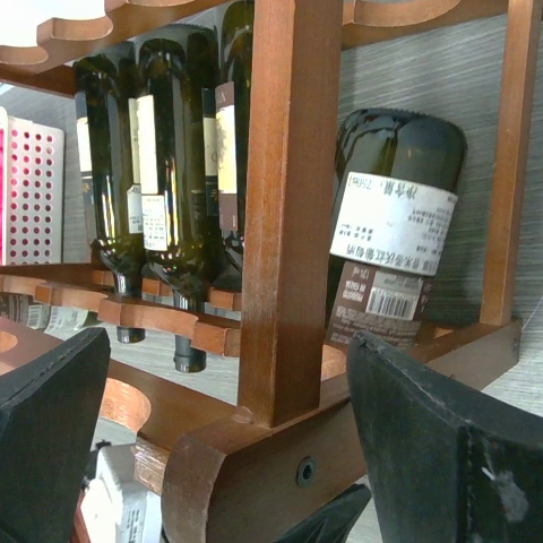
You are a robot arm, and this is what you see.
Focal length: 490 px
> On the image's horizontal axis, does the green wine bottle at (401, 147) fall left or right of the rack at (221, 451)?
right
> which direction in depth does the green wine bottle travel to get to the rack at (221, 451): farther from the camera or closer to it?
closer
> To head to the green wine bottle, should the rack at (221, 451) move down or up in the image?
up
